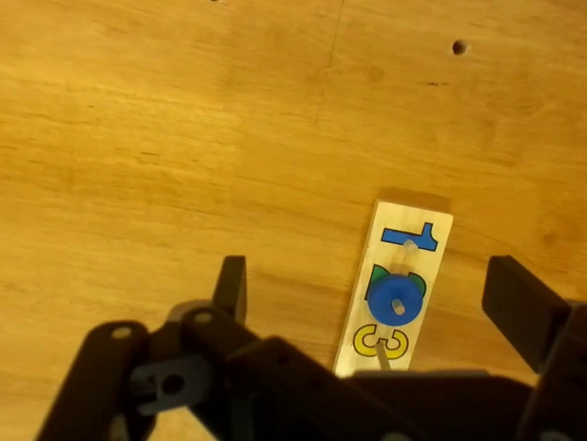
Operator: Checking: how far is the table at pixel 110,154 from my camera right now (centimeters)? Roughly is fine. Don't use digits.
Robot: Thirty-one centimetres
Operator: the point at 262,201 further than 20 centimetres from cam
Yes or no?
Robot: Yes
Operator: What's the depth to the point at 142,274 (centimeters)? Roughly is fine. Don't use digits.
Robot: Thirty-three centimetres
